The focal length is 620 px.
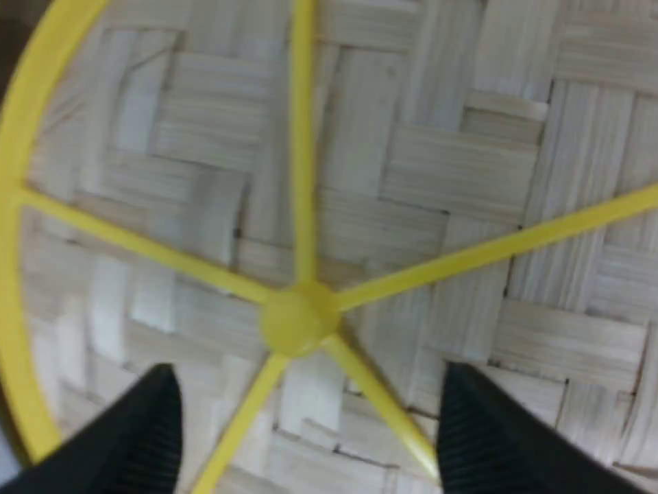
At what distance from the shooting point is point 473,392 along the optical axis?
0.102 metres

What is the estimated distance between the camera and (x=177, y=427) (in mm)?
110

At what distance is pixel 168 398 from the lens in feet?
0.341

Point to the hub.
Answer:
[299, 319]

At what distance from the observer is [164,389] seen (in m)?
0.102

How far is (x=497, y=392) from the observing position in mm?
103

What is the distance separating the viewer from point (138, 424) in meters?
0.089

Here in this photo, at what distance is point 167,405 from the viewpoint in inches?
4.05
